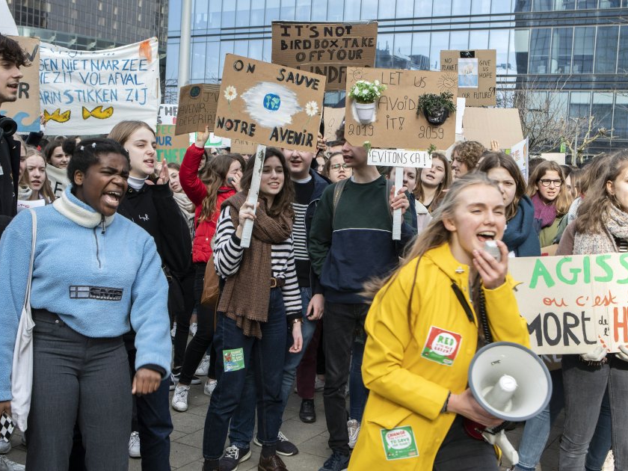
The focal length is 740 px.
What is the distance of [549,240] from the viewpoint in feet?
21.1

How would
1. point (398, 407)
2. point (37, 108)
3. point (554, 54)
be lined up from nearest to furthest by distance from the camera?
point (398, 407) → point (37, 108) → point (554, 54)

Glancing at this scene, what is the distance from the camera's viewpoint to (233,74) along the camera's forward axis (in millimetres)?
5071

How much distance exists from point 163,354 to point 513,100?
35558 millimetres

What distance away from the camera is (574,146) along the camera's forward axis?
3416 cm

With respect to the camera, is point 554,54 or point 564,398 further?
point 554,54

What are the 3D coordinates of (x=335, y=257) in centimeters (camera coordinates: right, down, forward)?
(14, 14, 483)

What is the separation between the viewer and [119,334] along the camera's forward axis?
10.5 feet

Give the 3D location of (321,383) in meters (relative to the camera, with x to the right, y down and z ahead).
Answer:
(0.08, 1.40, 7.00)

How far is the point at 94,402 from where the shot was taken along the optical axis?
3.16 metres

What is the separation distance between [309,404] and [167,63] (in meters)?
45.1

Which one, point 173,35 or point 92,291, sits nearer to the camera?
point 92,291

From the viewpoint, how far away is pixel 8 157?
3.57m

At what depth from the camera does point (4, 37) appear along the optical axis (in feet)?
11.2

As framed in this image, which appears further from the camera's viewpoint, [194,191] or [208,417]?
[194,191]

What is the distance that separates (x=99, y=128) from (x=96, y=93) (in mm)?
394

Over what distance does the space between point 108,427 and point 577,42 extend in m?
39.6

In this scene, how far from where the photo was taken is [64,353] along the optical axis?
3.10 metres

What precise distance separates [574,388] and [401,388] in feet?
5.80

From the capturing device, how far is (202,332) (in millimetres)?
6101

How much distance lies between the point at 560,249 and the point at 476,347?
1860 mm

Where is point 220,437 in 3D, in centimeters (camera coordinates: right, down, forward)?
(-58, 125, 460)

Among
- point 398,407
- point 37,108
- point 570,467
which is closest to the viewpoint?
point 398,407
